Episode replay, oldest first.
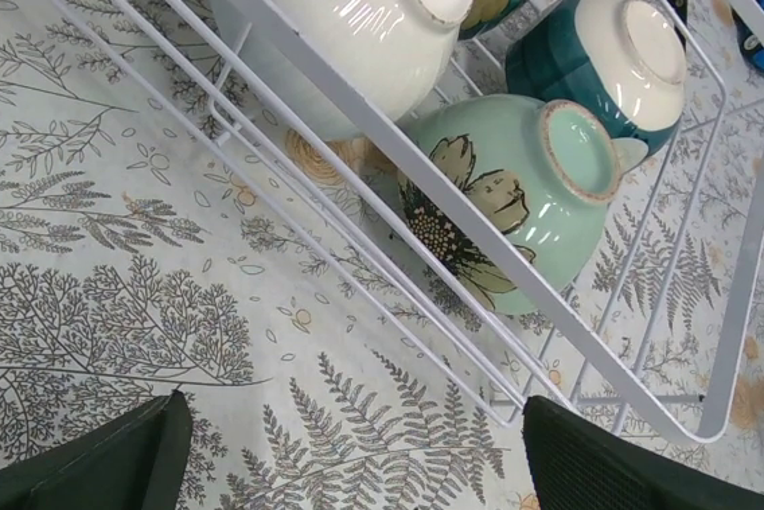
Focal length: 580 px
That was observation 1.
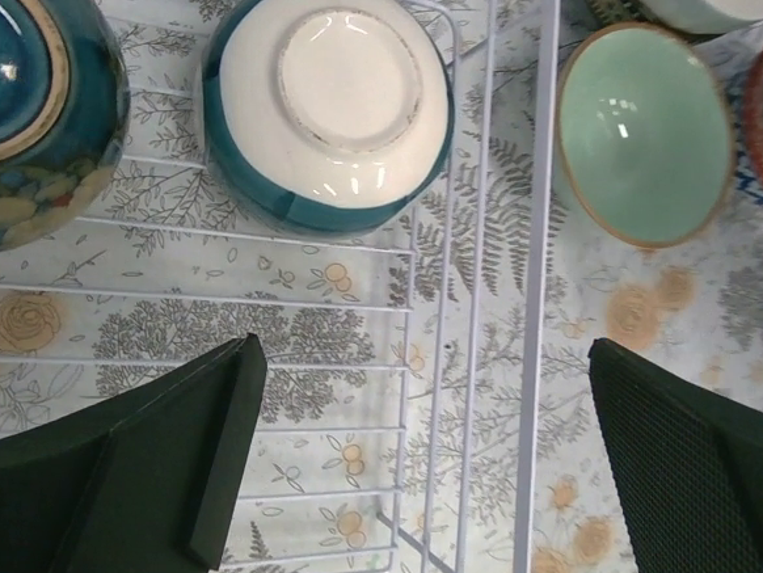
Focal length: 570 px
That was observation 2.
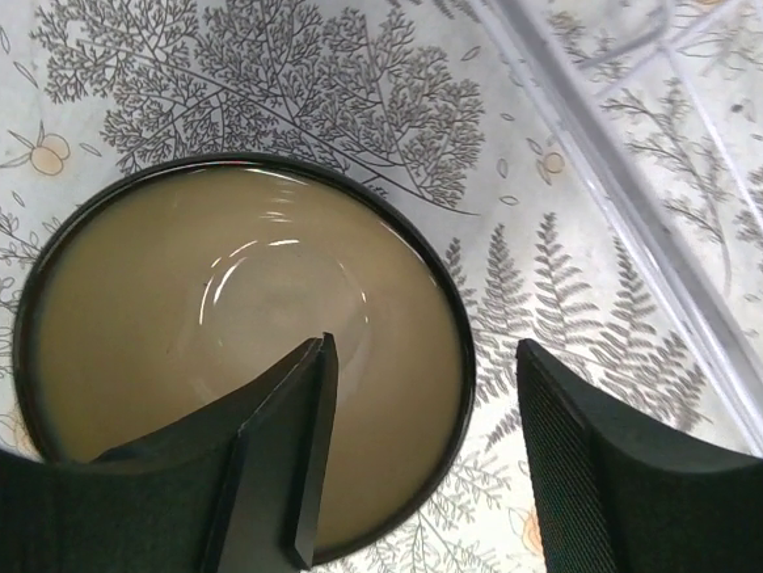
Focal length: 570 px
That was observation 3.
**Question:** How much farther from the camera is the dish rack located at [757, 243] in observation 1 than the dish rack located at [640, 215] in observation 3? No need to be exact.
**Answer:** 49 mm

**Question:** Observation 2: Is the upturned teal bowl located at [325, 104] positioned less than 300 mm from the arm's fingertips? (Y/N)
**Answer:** Y

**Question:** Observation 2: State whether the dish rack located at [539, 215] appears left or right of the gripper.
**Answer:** Right

